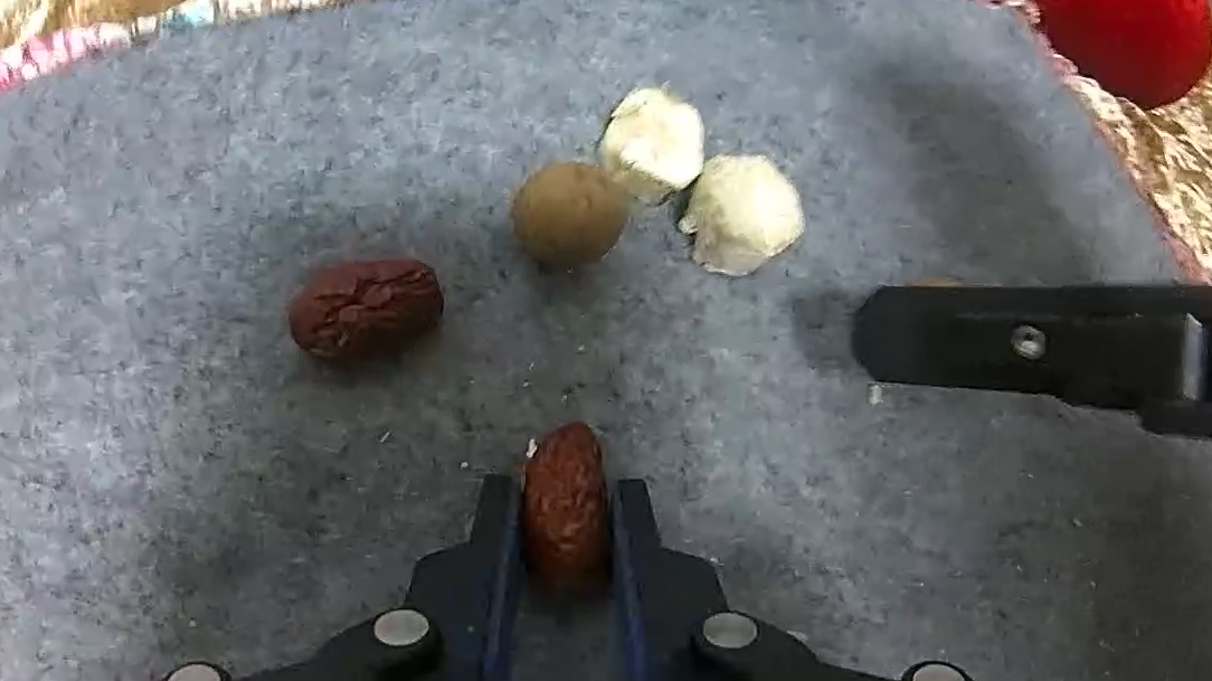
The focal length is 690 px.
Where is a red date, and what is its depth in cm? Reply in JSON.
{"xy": [562, 513], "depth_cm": 11.1}
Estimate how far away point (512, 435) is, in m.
0.13
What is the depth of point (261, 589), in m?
0.10
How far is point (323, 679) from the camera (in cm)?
6.8
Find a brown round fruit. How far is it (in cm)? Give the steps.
Pixel: (568, 214)
Opposite edges: (529, 257), (607, 171)
Apparent span = √((607 − 529)² + (257 − 171)²) = 116 px
Actual span ≈ 2.4 cm
Distance from the camera = focal length × actual span / apparent span = 690 × 2.4 / 116 = 14.3 cm
